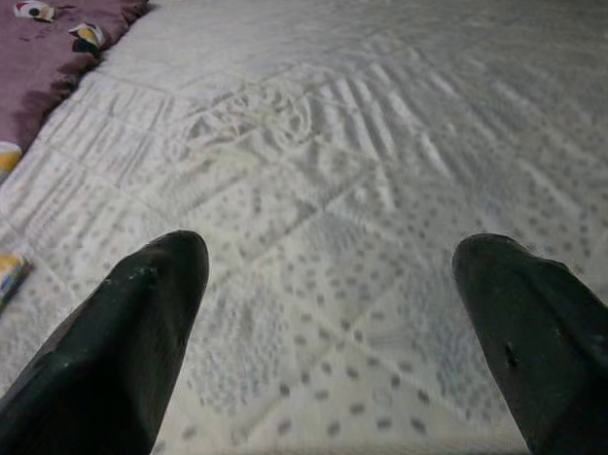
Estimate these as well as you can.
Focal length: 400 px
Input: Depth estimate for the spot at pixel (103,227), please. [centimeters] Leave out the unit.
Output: 37.6
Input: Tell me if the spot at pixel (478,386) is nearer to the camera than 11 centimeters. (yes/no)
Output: No
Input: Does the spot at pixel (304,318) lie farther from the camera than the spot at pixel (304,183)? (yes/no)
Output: No
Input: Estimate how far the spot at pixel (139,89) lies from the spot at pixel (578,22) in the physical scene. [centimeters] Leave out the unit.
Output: 80.2
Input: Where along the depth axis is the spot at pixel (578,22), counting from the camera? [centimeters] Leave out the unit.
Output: 73.8
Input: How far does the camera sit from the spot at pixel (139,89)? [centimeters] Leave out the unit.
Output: 64.7
